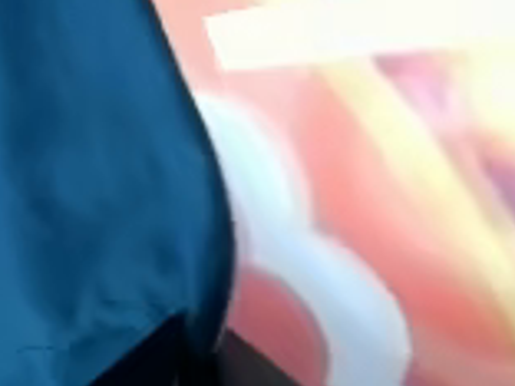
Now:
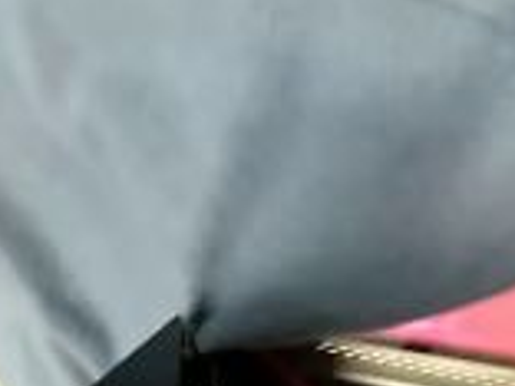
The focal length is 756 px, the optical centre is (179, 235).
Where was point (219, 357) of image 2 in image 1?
on the gripper
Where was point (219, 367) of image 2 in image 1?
on the gripper
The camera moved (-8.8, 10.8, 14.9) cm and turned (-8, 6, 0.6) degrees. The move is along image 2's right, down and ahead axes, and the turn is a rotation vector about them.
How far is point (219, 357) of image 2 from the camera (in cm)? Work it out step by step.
Same point in image 1: it moves with the camera, so can't triangulate
Estimated depth ≈ 14.1 cm
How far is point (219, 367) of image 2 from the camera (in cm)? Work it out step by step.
Same point in image 1: it moves with the camera, so can't triangulate
Estimated depth ≈ 13.6 cm
